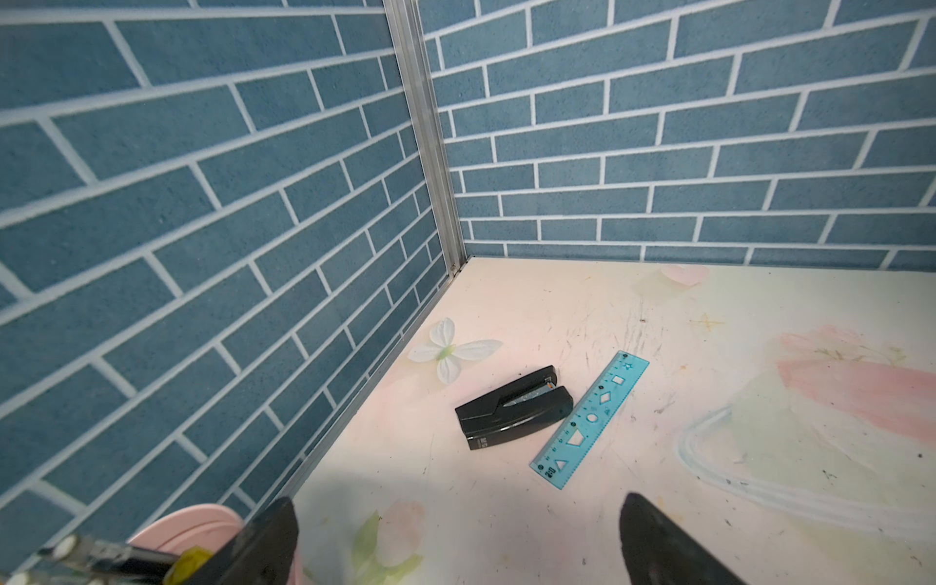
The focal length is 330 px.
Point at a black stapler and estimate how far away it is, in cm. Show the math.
Location: (512, 411)
Endpoints: (464, 434), (565, 388)
Size in pixels = sqrt((565 - 464)**2 + (434 - 388)**2) = 111 px
Physical size ~ 9.8 cm
Depth = focal length * physical size / size in pixels = 330 * 9.8 / 111 = 29.1 cm
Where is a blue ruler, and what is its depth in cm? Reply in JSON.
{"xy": [589, 421], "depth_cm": 29.3}
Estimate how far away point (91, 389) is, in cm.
22.7
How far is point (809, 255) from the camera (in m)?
0.401
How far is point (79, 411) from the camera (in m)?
0.223
